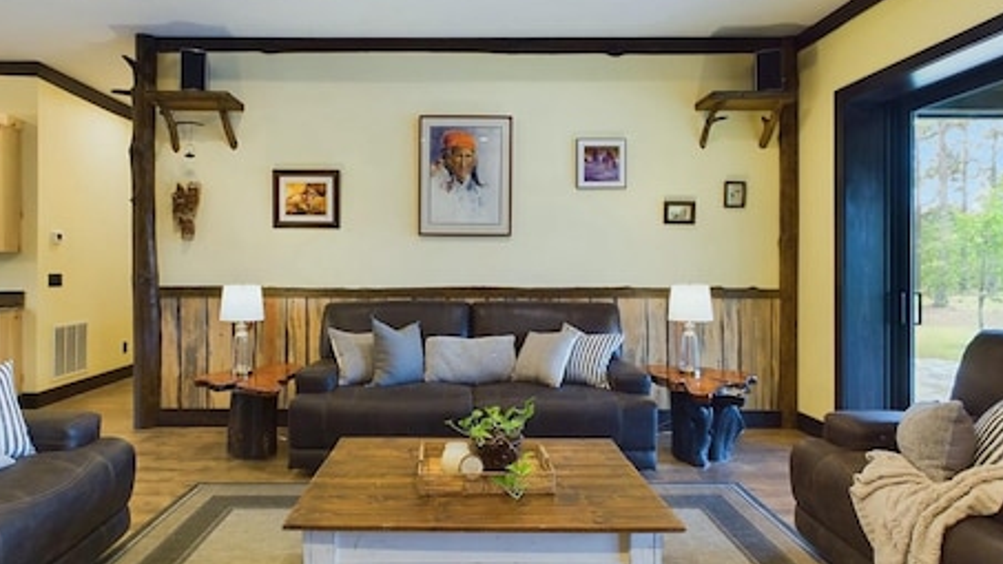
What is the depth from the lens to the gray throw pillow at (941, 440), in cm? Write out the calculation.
Opposite edges: (896, 440), (976, 440)
Actual span parallel to the image plane ≈ 28.3 cm
Apparent span = 976 - 896 = 80 px
Focal length ≈ 660 px
Depth = focal length × actual span / apparent span = 660 × 28.3 / 80 = 233.5 cm
